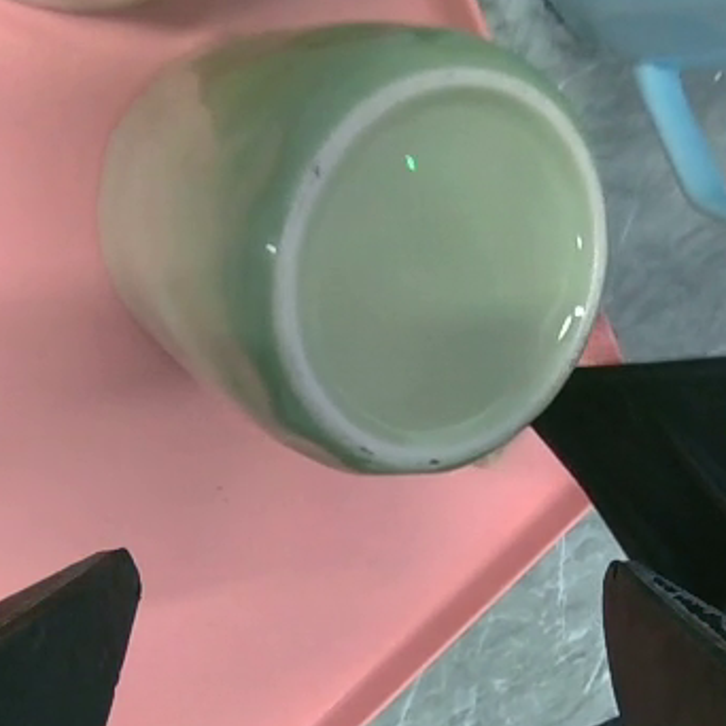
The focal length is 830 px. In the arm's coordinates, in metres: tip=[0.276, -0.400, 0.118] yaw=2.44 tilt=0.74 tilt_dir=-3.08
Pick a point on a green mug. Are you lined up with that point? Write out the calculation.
Green mug: at (361, 247)
Where the gripper would land if lowered straight down: (178, 420)
Gap right in the picture ≈ 0.001 m
Gap up in the picture ≈ 0.056 m
Picture right, in the arm's axes = (cos(yaw), sin(yaw)) = (cos(2.44), sin(2.44)) = (-0.764, 0.645)
Picture up, in the arm's axes = (-sin(yaw), cos(yaw)) = (-0.645, -0.764)
Move = gap right · picture right + gap up · picture up = 0.001 · (-0.764, 0.645) + 0.056 · (-0.645, -0.764) = (-0.037, -0.042) m
Goal = tip + move = (0.276, -0.400) + (-0.037, -0.042) = (0.239, -0.442) m
Length of the move = √((-0.037)² + (-0.042)²) = 0.056 m
Lined up (within 0.02 m)? 0.056 ≥ 0.02, so no
